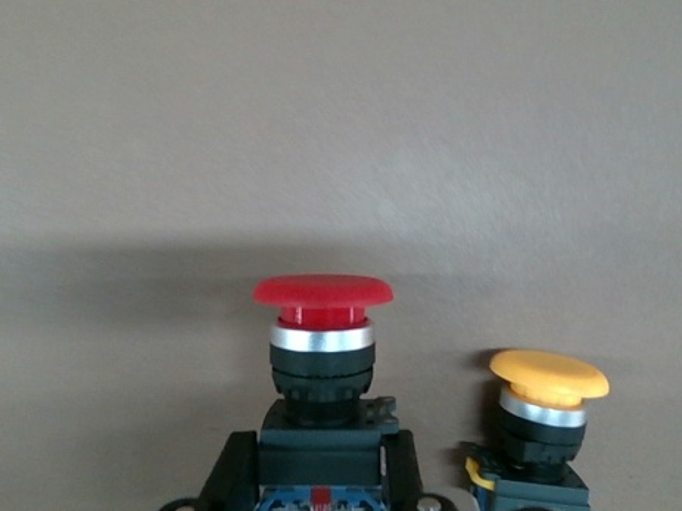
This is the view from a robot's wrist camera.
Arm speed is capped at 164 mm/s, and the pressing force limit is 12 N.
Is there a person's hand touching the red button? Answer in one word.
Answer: No
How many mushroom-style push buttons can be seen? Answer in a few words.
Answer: Two buttons
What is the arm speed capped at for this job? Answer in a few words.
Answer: 164 mm/s
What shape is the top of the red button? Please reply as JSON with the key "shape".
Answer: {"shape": "mushroom"}
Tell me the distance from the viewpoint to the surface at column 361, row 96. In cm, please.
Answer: 21
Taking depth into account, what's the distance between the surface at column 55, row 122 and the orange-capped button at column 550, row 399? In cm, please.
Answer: 20
